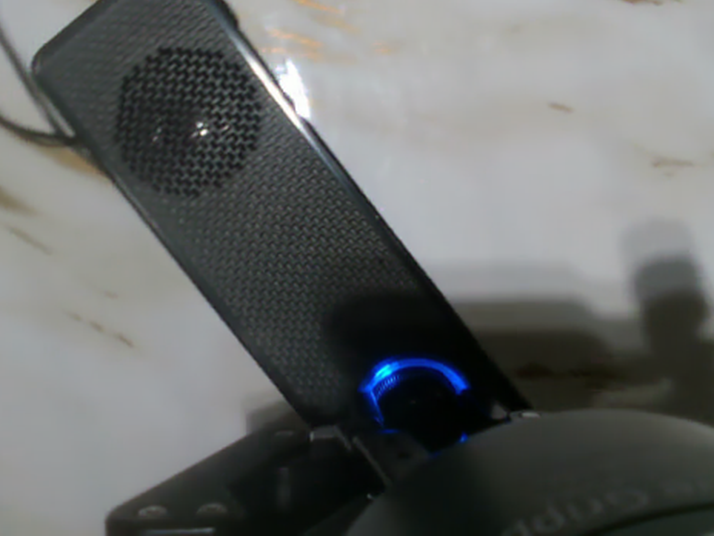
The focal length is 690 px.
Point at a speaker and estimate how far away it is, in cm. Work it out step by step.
Location: (153, 76)
Edges: (198, 289), (348, 176)
Apparent span = sqrt((348 - 198)^2 + (289 - 176)^2) = 188 px
Physical span ≈ 6.2 cm
Depth = focal length * physical span / apparent span = 690 * 6.2 / 188 = 22.8 cm
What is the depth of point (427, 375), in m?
0.220
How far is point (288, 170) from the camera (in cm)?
22.7
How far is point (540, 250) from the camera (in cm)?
26.7
